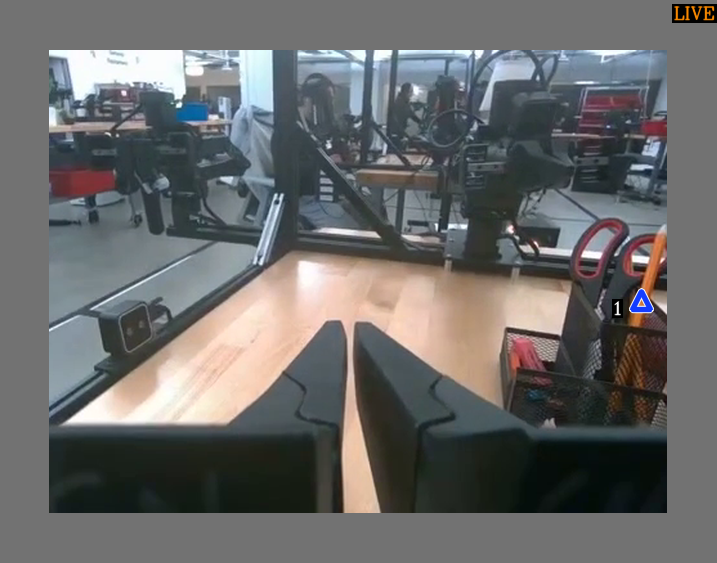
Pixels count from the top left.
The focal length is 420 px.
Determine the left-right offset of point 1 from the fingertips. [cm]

Probably 27cm to the right.

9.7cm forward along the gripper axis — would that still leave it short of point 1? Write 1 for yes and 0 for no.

1

